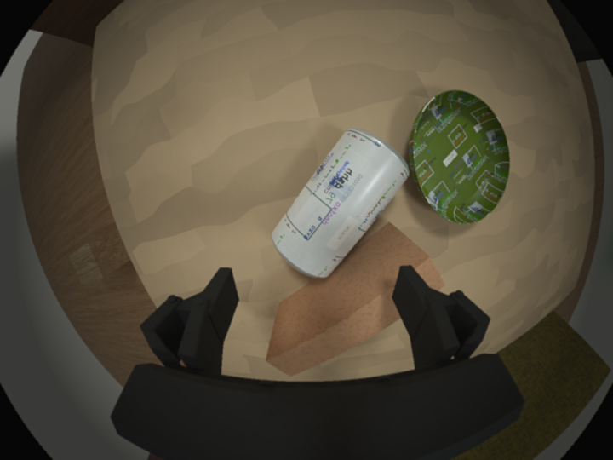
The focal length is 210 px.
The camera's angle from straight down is 18 degrees.
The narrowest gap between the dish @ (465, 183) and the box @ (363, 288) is 40 mm.
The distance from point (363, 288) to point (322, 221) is 64 mm.
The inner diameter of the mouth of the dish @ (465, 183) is 140 mm.
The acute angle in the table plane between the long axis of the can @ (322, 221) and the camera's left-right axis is 54 degrees.
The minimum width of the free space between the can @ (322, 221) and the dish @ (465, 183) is 11 mm.
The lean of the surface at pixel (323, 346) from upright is 90 degrees.
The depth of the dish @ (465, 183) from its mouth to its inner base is 30 mm.
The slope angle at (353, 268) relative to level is 90 degrees.
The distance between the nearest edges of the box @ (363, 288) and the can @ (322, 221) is 12 mm.
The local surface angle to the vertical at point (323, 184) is 44 degrees.
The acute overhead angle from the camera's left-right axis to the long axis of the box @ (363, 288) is 41 degrees.
